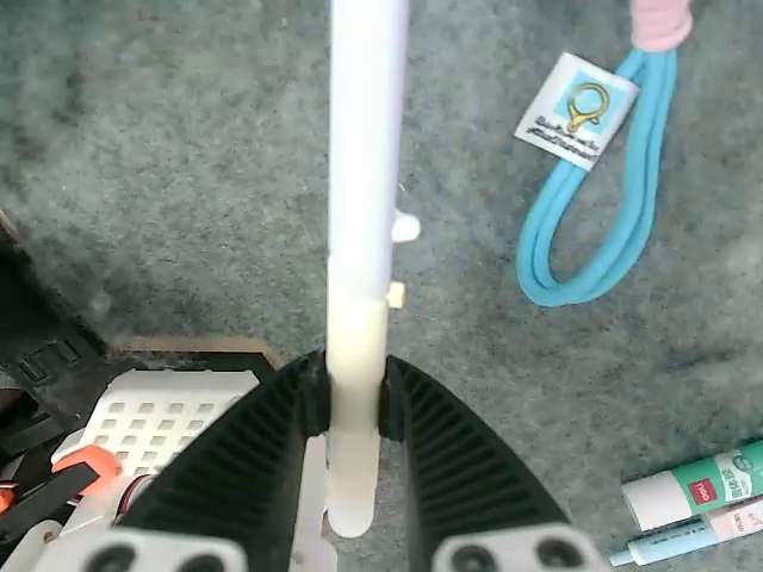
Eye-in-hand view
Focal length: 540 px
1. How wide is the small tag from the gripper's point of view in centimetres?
2.9 cm.
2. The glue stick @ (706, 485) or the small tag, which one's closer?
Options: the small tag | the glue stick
the small tag
